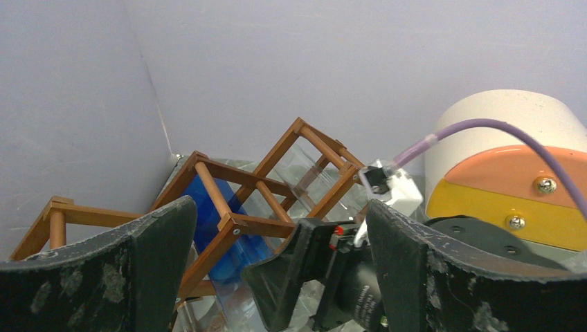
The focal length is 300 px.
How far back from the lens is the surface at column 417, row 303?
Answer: Estimated at 9.1 cm.
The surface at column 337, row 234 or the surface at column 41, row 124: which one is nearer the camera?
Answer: the surface at column 337, row 234
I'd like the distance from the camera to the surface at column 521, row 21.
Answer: Close to 47.1 cm.
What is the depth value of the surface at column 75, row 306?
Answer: Roughly 6.4 cm from the viewpoint.
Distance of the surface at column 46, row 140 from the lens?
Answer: 39.5 cm, roughly.
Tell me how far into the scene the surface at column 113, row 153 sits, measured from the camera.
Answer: Somewhere near 53.2 cm.
